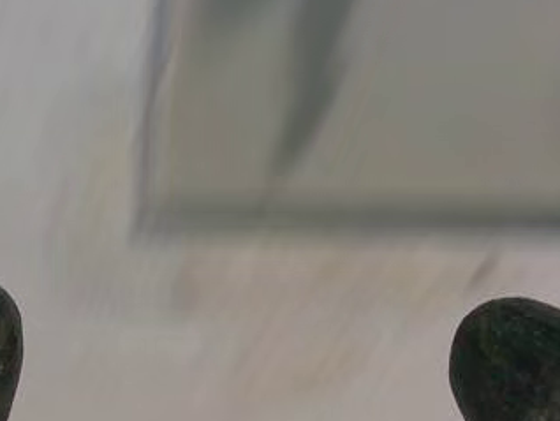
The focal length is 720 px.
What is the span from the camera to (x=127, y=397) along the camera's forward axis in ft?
0.54

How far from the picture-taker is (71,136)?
0.443ft

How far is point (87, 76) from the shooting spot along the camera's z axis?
0.13m

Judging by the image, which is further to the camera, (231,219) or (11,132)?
(231,219)

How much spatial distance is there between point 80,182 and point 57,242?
0.54 inches

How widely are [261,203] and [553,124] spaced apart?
6.9cm

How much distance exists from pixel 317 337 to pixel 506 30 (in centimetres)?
8.0

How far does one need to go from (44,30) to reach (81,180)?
0.096 ft

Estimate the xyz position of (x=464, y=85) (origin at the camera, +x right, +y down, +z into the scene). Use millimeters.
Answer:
(38, -26, 158)

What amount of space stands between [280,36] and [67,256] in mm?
61

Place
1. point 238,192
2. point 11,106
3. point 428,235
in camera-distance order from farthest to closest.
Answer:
point 428,235 → point 238,192 → point 11,106

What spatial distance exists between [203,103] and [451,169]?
0.06 meters

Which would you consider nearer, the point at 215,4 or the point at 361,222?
the point at 215,4

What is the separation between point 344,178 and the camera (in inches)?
6.25

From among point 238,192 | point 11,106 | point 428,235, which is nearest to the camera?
point 11,106

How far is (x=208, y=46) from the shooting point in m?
0.14

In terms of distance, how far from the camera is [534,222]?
18.3 centimetres

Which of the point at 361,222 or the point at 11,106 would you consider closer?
the point at 11,106

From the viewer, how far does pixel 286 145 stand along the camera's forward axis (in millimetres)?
150

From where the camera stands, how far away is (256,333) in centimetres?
17.1

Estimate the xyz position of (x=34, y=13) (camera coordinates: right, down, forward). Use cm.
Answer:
(-4.3, -3.5, 12.5)

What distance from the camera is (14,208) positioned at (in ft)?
0.45

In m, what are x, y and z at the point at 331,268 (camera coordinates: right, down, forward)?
(0.012, 0.014, 0.170)
